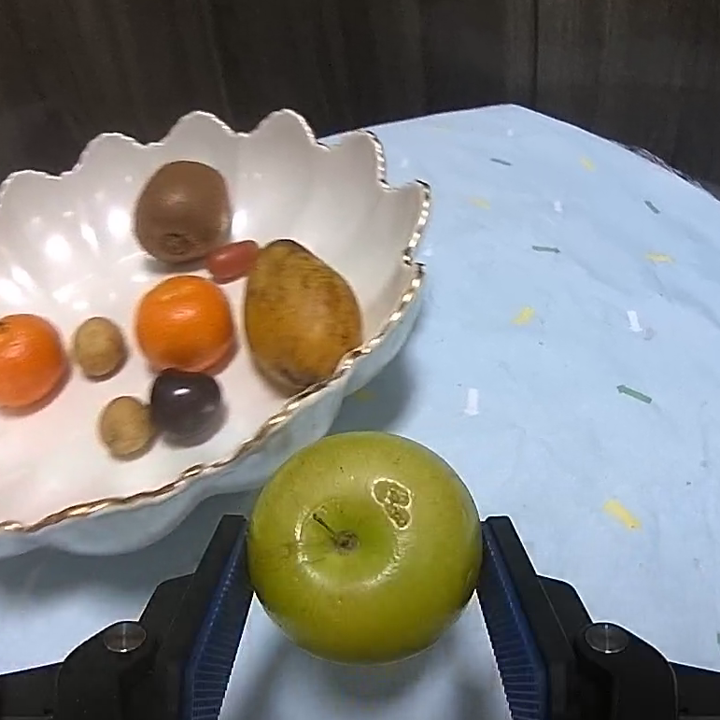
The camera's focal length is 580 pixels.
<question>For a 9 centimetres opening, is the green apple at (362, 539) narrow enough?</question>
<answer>Yes</answer>
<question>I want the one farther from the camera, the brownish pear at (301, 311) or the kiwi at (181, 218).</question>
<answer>The kiwi</answer>
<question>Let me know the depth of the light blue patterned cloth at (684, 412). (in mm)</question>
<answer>Around 215 millimetres</answer>
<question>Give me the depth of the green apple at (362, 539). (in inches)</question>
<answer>Around 3.9 inches</answer>
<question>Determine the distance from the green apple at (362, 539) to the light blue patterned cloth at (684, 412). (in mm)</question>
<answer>Around 179 millimetres</answer>
